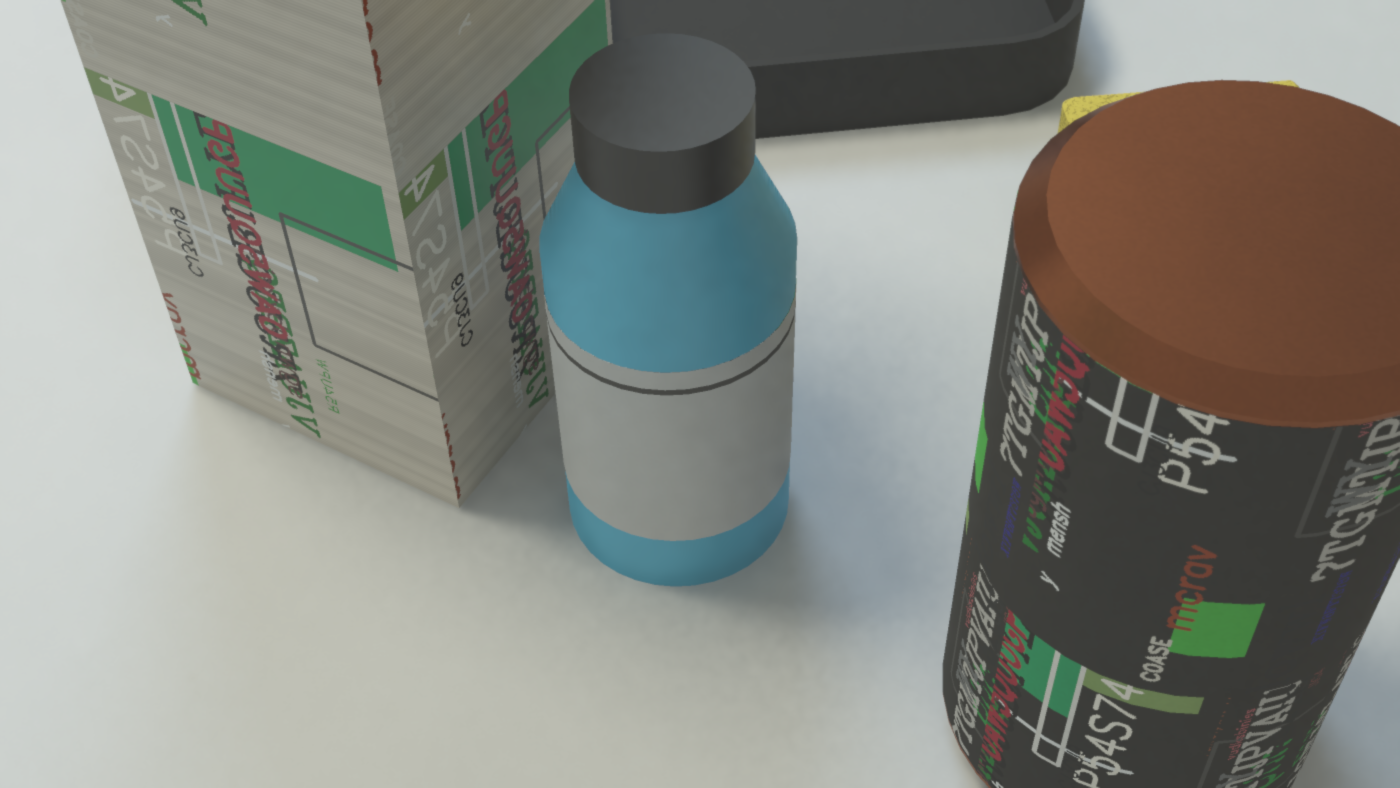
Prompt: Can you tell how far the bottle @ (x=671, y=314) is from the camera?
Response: 29.1cm

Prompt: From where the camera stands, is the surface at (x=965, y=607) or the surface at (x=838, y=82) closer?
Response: the surface at (x=965, y=607)

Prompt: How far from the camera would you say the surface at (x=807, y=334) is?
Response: 39.1cm

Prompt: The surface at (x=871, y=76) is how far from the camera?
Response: 42.5cm

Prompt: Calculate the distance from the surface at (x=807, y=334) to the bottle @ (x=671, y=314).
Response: 10.4cm

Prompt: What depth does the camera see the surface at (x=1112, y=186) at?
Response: 24.0cm

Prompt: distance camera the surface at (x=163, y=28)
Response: 29.8cm

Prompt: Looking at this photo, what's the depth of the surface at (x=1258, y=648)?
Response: 25.4cm

